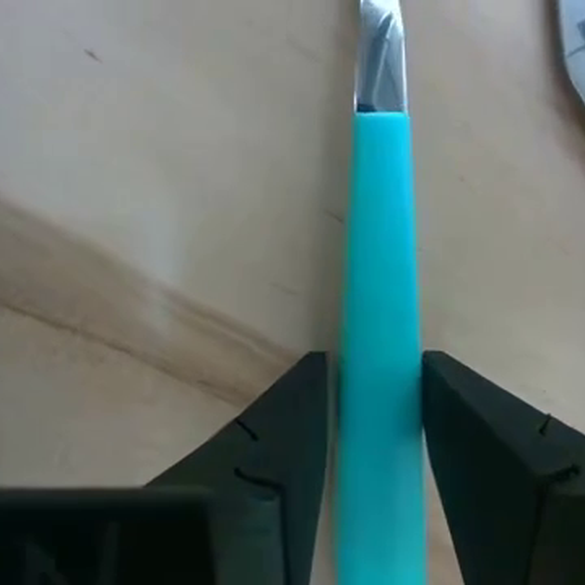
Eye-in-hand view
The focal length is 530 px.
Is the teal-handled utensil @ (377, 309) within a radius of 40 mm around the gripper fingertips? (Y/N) Y
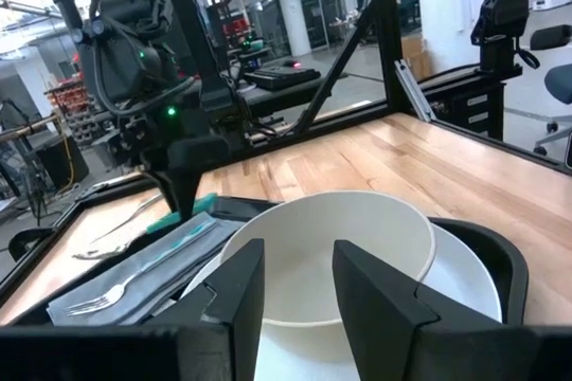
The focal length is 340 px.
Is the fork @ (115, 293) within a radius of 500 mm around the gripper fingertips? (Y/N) Y
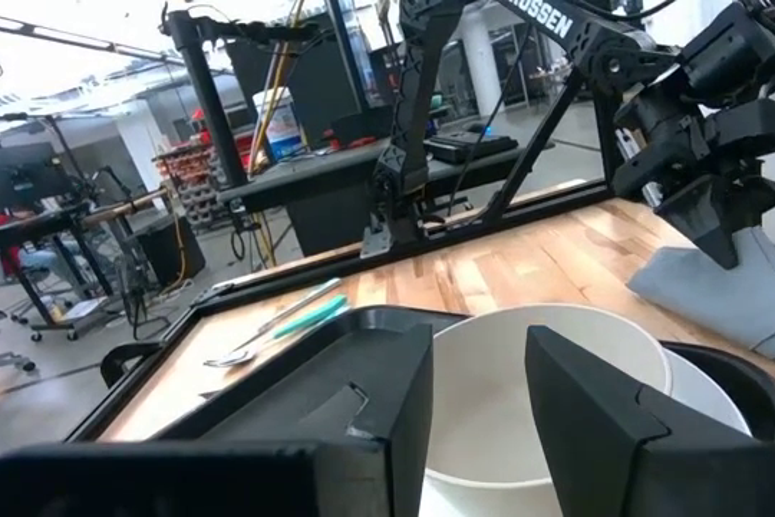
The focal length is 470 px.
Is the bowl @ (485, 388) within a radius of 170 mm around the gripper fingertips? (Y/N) N
